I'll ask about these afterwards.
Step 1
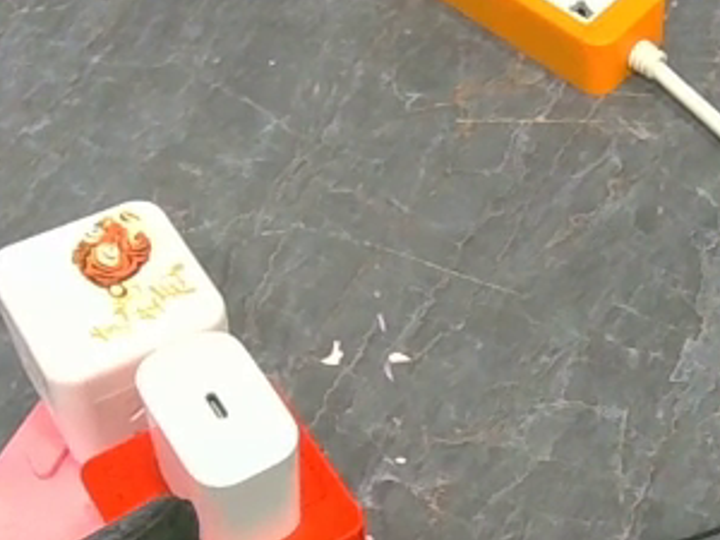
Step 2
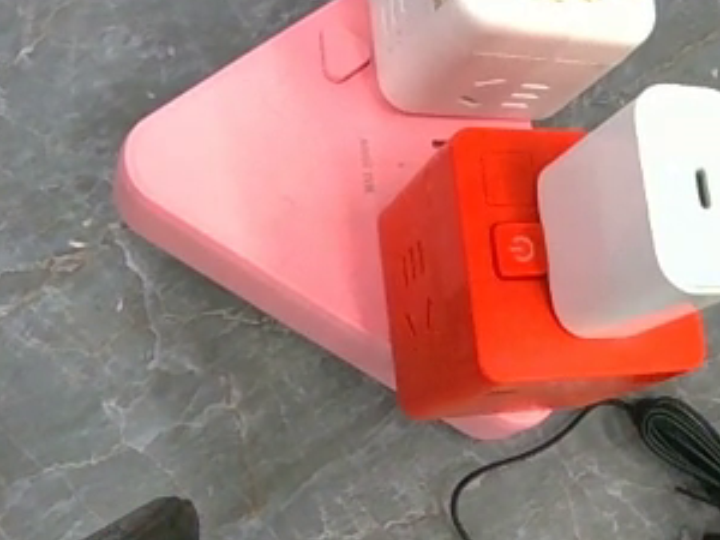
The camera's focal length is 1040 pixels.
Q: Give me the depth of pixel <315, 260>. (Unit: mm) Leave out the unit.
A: 280
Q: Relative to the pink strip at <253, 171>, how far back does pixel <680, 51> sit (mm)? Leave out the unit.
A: 70
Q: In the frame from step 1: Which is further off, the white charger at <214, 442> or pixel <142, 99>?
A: pixel <142, 99>
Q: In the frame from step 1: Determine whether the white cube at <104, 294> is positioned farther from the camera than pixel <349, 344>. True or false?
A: false
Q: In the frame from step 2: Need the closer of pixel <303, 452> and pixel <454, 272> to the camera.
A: pixel <454, 272>
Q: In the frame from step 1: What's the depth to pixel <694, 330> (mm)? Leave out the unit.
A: 384
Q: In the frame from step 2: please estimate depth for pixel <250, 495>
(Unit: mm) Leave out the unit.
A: 305
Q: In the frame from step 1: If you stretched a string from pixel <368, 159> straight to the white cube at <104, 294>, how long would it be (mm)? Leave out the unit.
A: 160
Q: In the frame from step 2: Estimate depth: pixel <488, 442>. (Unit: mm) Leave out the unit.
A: 313
